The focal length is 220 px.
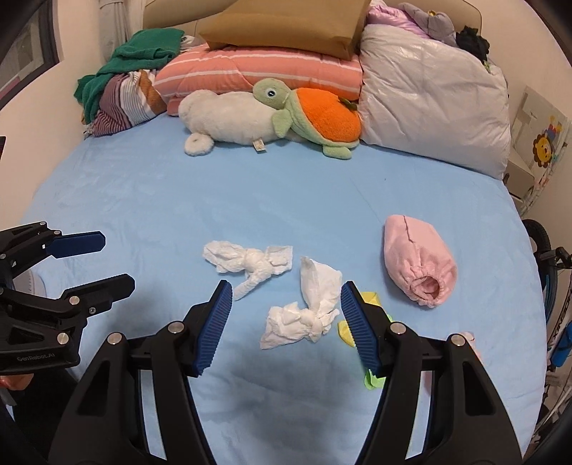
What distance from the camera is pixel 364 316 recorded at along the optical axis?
87mm

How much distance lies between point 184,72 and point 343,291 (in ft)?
2.168

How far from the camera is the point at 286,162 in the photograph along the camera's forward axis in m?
0.410

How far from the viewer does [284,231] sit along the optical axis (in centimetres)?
31.5

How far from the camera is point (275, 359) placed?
21.3 cm

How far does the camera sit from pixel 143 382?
0.181m

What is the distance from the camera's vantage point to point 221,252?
26.9cm

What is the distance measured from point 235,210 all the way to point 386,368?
0.310 m

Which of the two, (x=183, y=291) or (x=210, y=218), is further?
(x=210, y=218)

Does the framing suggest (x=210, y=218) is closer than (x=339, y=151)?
Yes

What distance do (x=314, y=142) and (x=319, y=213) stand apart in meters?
0.181

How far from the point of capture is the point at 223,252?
268mm

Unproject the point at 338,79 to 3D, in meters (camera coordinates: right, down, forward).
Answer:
(0.118, -0.334, 0.397)

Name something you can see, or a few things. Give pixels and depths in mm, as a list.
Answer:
- crumpled white tissue (250, 263): 254 mm
- white plush (228, 122): 403 mm
- pink rolled cloth (417, 268): 211 mm
- turtle plush (314, 118): 385 mm
- blue bedsheet (142, 186): 388 mm
- striped pillow (257, 73): 423 mm

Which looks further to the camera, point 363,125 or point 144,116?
point 144,116

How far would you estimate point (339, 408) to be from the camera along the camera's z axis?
17.5cm

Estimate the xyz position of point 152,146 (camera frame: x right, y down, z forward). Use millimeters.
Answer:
(-363, -227, 490)

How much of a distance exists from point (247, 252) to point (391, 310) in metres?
0.195
